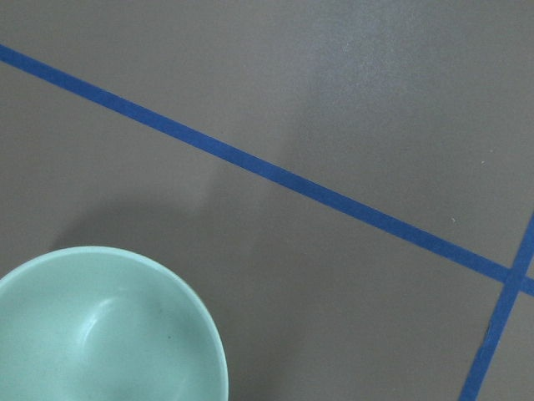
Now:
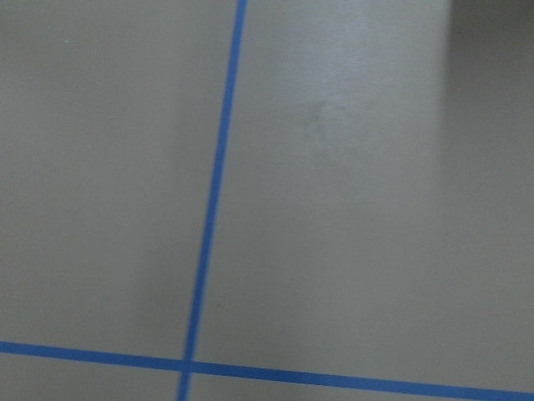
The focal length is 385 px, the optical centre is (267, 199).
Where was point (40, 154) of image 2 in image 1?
out of view
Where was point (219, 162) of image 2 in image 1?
out of view
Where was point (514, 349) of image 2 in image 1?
[356, 141]
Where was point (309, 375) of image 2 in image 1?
[78, 81]
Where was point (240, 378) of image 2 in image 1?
out of view
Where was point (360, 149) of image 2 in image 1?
out of view
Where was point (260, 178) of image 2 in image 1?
out of view
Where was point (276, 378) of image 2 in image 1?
[35, 70]
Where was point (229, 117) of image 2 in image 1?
out of view
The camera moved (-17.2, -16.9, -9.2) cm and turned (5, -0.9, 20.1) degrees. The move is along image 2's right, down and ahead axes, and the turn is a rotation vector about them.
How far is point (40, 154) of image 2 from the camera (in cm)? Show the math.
Match in image 1: out of view, so can't triangulate
Depth by eye ≈ 39.4 cm
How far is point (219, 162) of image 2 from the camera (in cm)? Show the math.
Match in image 1: out of view, so can't triangulate
Depth by eye ≈ 38.2 cm
